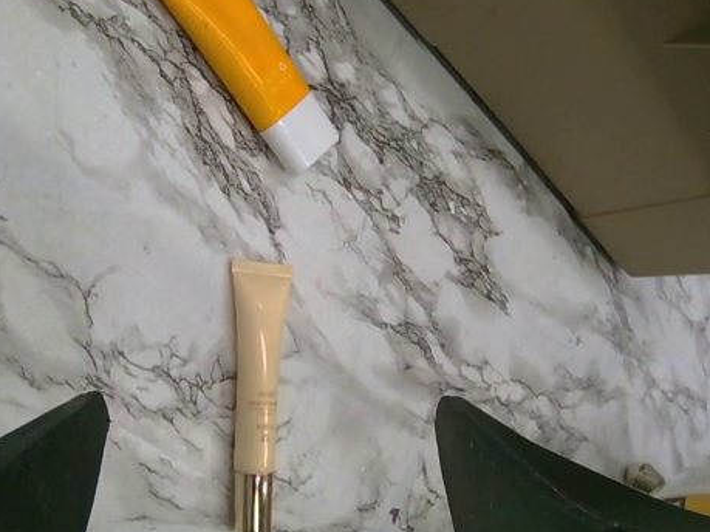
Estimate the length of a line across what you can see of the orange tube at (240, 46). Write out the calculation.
Real size: about 3.3 cm
Endpoints: (212, 68), (268, 26)
Apparent size = sqrt((268 - 212)^2 + (68 - 26)^2) = 70 px
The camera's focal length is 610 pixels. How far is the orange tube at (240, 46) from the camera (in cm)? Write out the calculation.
Depth = focal length * real size / apparent size = 610 * 3.3 / 70 = 28.8 cm
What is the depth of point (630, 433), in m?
0.551
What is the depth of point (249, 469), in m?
0.270
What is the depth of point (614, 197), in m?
0.441
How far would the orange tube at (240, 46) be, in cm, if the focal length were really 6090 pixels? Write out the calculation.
Depth = focal length * real size / apparent size = 6090 * 3.3 / 70 = 287.1 cm
